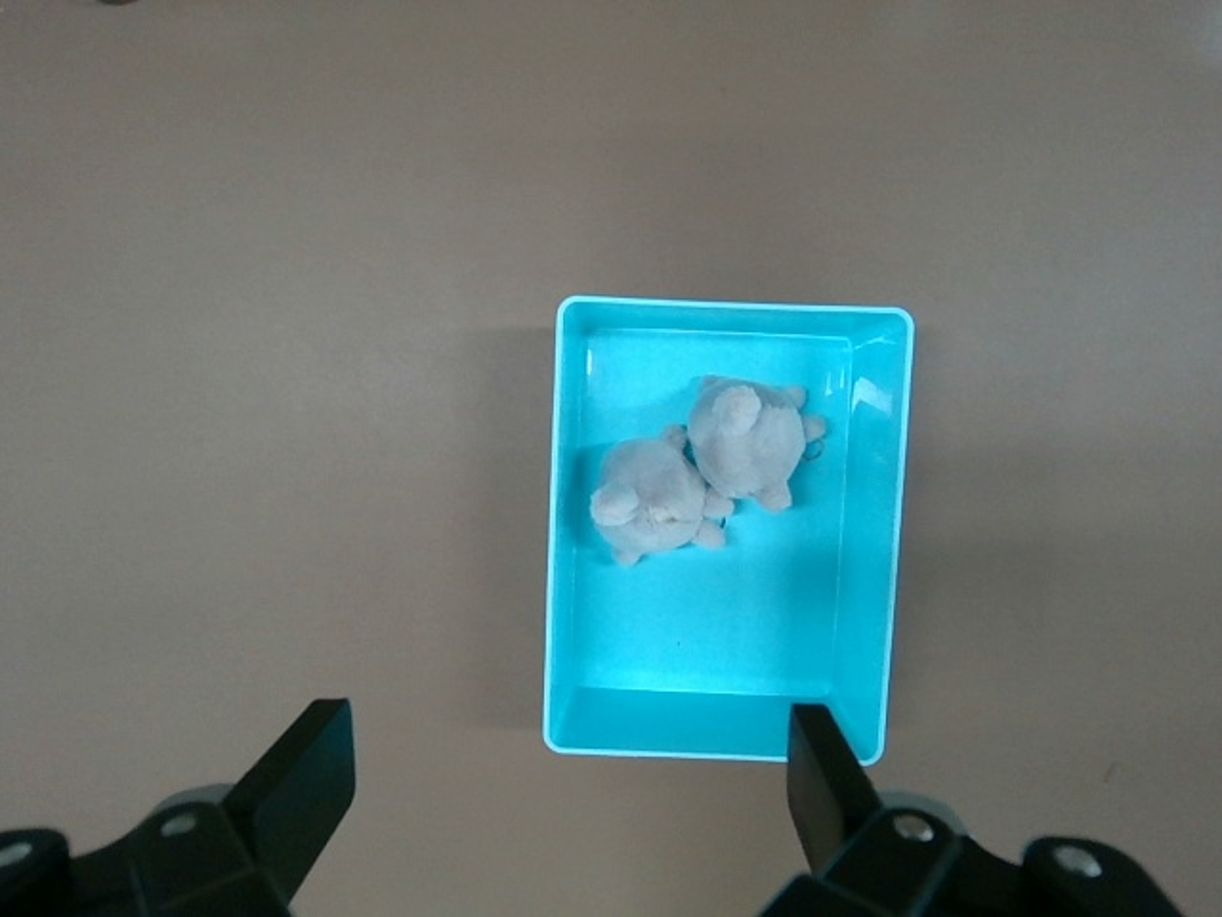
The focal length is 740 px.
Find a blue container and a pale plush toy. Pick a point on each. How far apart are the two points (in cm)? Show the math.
Blue container: pixel (684, 650), depth ~ 62.2 cm
Pale plush toy: pixel (652, 505), depth ~ 53.9 cm
Difference across the image ~ 13.0 cm
Depth difference = 62.2 - 53.9 = 8.3 cm
Straight-line distance = sqrt(difference across the image**2 + depth difference**2) = sqrt(13.0**2 + 8.3**2) = 15.4 cm
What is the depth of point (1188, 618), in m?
0.61
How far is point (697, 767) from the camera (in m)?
0.63
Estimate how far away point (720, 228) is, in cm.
59.6
